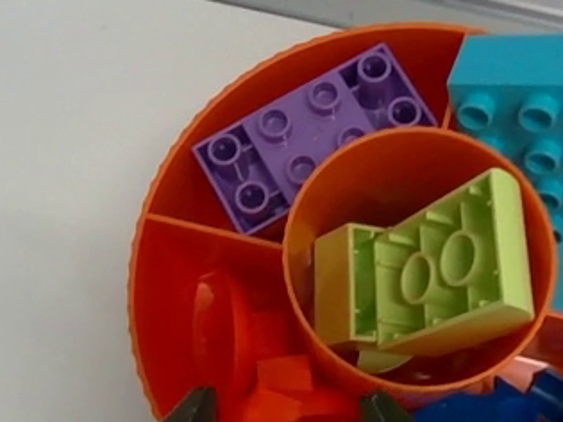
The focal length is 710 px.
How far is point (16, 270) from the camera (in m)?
0.29
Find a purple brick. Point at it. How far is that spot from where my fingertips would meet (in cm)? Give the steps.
Where the fingertips would meet: pixel (287, 404), depth ≈ 14.9 cm
Purple brick: pixel (258, 163), depth ≈ 20.1 cm
Ahead = object depth − fingertip depth = 20.1 − 14.9 = 5.2 cm
Right of the fingertips ≈ -0.9 cm
Down from the fingertips ≈ -6.1 cm
Straight-line distance = √(ahead² + right² + down²) = √(5.2² + (-0.9)² + (-6.1)²) = 8.1 cm
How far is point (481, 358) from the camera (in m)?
0.17
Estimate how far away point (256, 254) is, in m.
0.19
